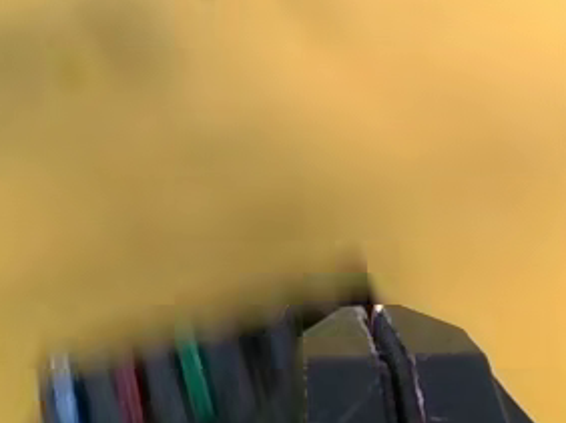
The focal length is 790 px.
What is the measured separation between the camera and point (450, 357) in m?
0.075

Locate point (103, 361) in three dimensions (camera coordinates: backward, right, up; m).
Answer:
(-0.191, -0.043, -0.037)

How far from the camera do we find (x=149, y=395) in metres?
0.185

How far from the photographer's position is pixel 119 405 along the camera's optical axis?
0.601ft

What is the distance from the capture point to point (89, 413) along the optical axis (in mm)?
182

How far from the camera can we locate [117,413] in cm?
18.2

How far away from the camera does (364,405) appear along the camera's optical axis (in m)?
0.068

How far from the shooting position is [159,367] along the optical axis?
19.0 centimetres

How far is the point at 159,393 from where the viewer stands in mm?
185

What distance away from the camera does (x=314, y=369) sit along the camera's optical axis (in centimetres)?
7.2
